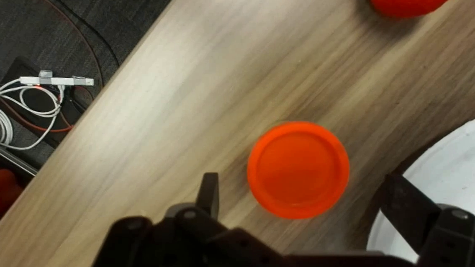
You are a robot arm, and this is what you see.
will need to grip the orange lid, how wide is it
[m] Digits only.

0.051

